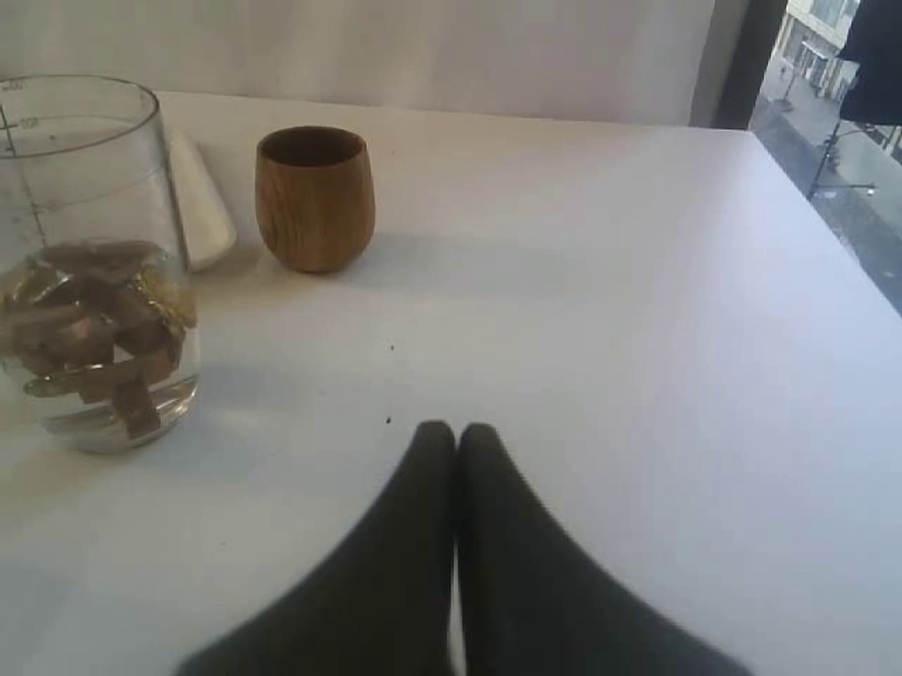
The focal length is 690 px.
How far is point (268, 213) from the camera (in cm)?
43.5
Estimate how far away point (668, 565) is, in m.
0.293
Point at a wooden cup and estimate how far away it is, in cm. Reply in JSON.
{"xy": [314, 176], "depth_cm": 41.2}
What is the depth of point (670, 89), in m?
0.702
